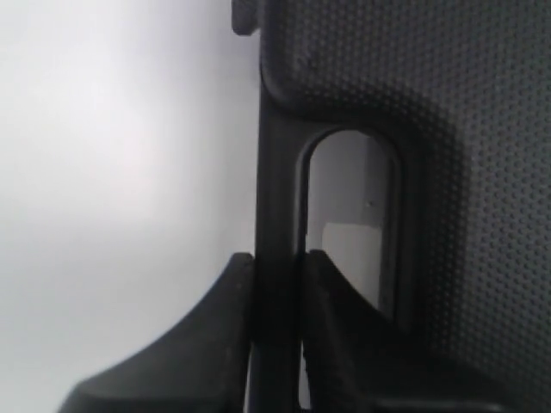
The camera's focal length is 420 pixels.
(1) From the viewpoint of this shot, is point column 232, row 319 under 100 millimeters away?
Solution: yes
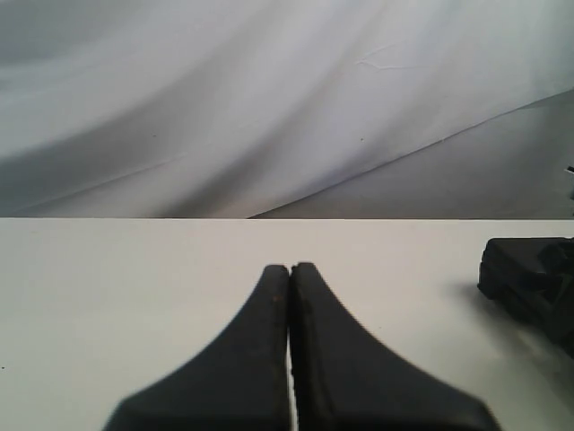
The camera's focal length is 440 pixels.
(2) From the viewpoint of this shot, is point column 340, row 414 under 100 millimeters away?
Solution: yes
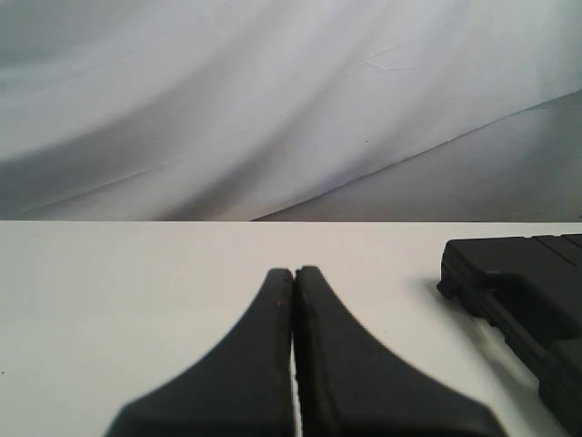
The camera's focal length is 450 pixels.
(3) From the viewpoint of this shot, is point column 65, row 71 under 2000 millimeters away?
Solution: yes
